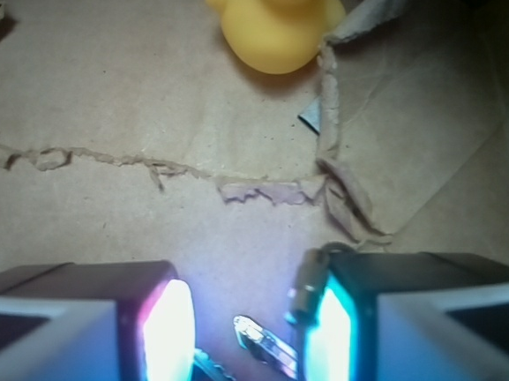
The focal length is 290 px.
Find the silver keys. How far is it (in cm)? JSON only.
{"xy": [265, 343], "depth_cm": 6.3}
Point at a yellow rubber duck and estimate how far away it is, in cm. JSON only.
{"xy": [277, 18], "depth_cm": 6.9}
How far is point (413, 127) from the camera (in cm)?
7.7
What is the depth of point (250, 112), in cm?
8.0
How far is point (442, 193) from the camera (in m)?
0.073
